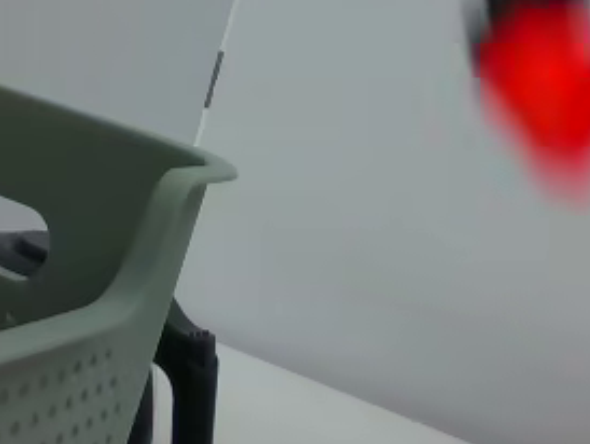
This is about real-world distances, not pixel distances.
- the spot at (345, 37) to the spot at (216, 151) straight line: 0.132m
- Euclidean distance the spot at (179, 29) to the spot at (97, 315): 0.614m
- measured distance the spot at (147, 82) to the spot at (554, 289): 0.316m
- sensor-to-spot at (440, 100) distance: 0.941m
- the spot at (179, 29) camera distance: 0.921m
